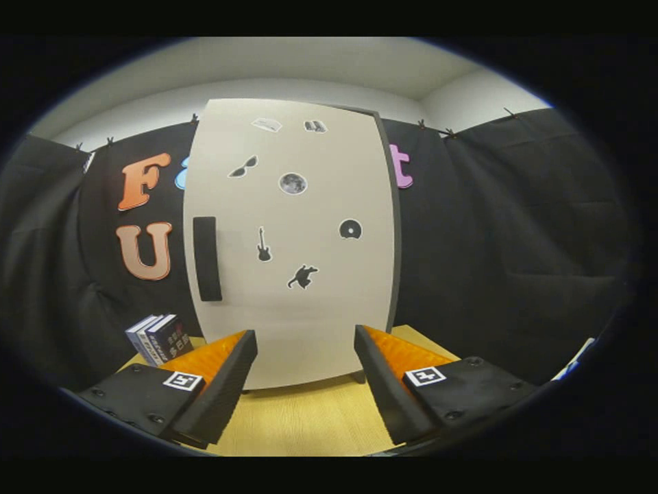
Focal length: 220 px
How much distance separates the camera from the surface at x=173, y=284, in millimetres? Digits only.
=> 829
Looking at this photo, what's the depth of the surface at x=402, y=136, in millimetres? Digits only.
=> 1079
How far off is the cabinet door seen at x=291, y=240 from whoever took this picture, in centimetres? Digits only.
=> 36.9
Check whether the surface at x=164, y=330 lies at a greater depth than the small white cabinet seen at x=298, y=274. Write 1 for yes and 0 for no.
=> 1
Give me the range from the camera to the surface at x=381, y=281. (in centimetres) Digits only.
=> 42.9
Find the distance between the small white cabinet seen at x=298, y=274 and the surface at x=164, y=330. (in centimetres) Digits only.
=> 47.0
